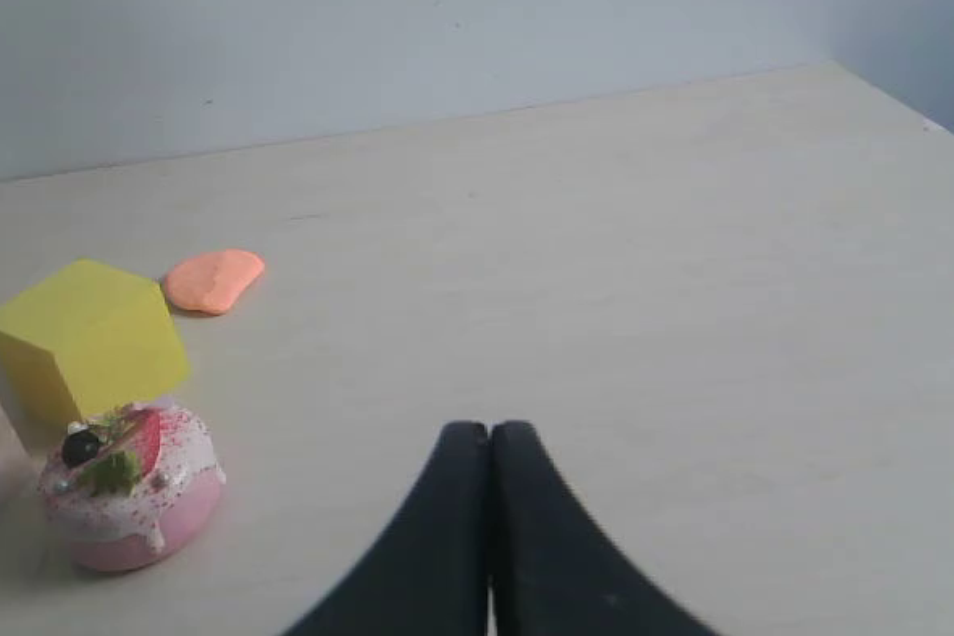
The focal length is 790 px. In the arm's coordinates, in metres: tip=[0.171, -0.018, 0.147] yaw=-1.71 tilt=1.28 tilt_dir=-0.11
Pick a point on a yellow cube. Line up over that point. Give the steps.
Yellow cube: at (86, 336)
Going straight down, the gripper lands: below the image
Gap right in the image: about -0.194 m
Gap up in the image: about 0.198 m
Image right, in the arm's axes = (cos(yaw), sin(yaw)) = (cos(-1.71), sin(-1.71)) = (-0.139, -0.990)
Image up, in the arm's axes = (-sin(yaw), cos(yaw)) = (0.990, -0.139)
Move = gap right * image right + gap up * image up = -0.194 * (-0.139, -0.990) + 0.198 * (0.990, -0.139) = (0.223, 0.165) m
New position = tip + move = (0.171, -0.018) + (0.223, 0.165) = (0.394, 0.147) m
Distance to move = sqrt(0.223^2 + 0.165^2) = 0.277 m
Lined up already (within 0.02 m)? 0.277 >= 0.02, so no
